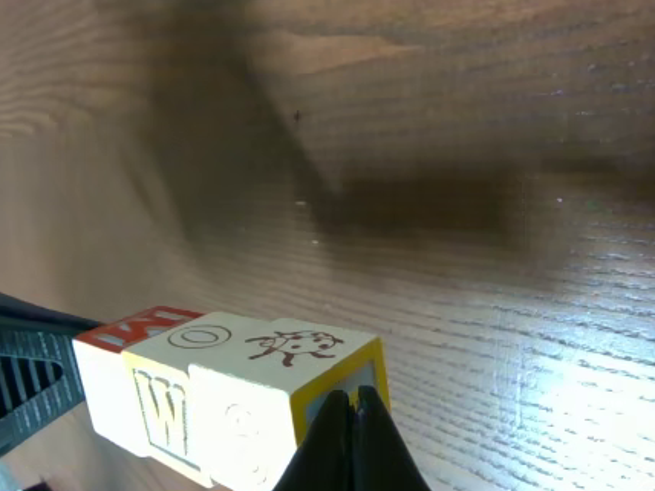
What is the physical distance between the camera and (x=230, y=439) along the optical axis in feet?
0.35

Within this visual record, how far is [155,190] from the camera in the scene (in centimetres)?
29.6

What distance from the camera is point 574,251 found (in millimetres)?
131

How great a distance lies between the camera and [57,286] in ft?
1.48

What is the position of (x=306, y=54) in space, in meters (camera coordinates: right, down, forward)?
(-0.008, -0.074, 0.194)

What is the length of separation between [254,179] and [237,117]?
1.21 inches

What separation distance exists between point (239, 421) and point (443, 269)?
0.09m

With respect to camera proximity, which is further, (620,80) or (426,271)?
(426,271)

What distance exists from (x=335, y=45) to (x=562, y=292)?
11.7 cm

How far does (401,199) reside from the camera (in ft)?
0.56

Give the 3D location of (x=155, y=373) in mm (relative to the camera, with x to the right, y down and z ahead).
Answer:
(-42, 31, 121)

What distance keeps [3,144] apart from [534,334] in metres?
0.57

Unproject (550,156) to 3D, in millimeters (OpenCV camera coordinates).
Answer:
(60, -24, 133)

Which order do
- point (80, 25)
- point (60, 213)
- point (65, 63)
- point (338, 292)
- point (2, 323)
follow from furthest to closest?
1. point (60, 213)
2. point (65, 63)
3. point (80, 25)
4. point (338, 292)
5. point (2, 323)

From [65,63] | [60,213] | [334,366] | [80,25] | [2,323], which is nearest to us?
[334,366]

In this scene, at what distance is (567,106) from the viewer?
0.13m

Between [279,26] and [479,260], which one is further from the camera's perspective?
[279,26]

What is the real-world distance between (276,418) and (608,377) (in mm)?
90

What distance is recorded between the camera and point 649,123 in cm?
11.5

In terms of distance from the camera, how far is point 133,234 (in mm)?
323

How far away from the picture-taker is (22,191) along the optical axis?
49.5 centimetres

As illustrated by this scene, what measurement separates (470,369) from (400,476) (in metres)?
0.10

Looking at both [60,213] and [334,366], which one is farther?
[60,213]
